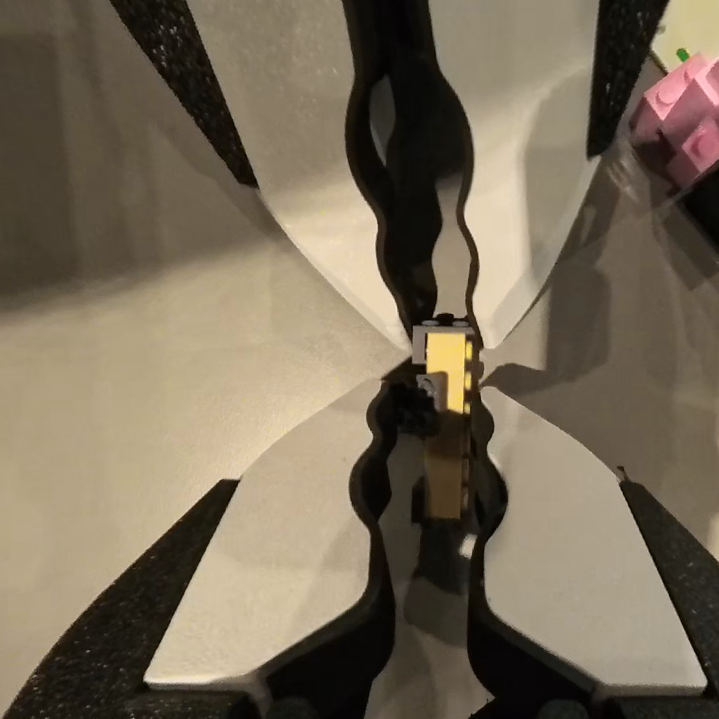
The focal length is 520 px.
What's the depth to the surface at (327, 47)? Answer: 99 millimetres
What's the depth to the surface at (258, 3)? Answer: 97 millimetres
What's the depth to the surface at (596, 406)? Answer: 140 millimetres
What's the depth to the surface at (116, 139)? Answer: 176 millimetres
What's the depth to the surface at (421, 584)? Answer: 147 millimetres
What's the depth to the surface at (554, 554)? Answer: 73 millimetres
